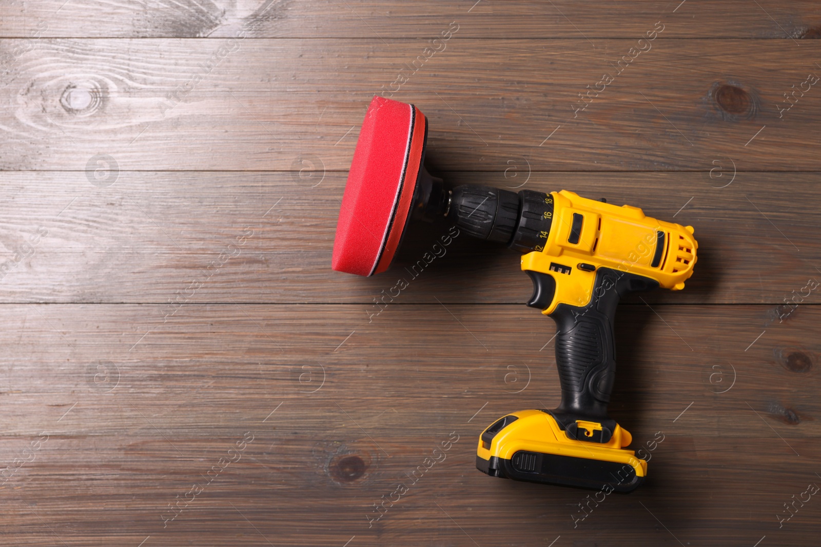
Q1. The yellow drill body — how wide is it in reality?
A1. 7.8 cm

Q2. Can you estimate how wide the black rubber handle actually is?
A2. 4.5 cm

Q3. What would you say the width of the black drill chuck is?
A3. 3.8 cm

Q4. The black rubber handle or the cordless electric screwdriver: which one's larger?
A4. the cordless electric screwdriver

